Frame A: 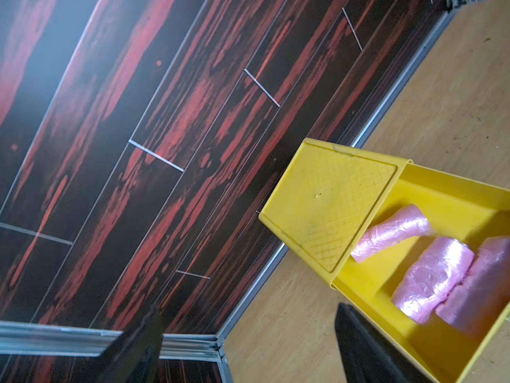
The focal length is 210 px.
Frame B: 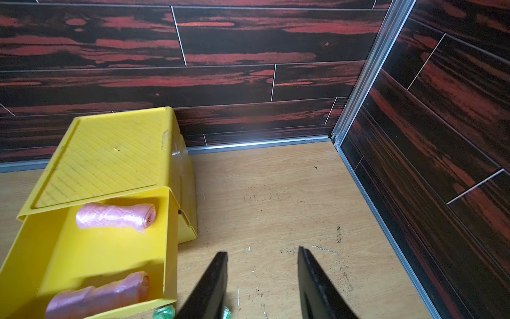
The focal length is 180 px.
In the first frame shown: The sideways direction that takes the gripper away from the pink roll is left.
